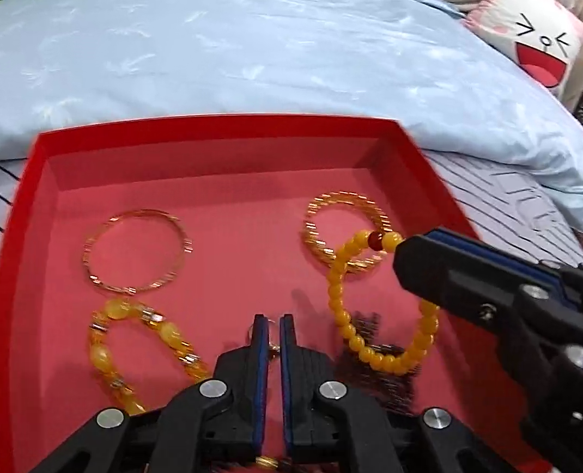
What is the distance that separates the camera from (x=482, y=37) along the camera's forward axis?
724 mm

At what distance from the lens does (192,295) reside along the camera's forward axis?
16.6 cm

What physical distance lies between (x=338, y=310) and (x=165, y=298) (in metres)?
0.088

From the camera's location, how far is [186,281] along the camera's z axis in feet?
0.557

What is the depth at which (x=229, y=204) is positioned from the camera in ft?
0.674

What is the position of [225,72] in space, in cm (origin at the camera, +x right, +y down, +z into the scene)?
(-5.2, -13.3, 24.4)

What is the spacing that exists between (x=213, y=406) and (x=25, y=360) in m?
0.109

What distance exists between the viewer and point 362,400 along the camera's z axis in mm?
73

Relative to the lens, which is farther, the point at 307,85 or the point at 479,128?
the point at 479,128

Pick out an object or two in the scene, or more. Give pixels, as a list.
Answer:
- small earring (273, 346)
- yellow bead bracelet (344, 312)

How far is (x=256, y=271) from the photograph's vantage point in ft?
0.599

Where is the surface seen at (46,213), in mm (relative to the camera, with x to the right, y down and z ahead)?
(-143, -14, 158)

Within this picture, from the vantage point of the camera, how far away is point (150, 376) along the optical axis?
135mm

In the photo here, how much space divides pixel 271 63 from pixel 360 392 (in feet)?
0.894

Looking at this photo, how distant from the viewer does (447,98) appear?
12.71 inches

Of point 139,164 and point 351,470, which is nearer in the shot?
point 351,470

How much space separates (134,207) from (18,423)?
0.140m

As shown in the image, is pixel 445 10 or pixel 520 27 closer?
pixel 520 27
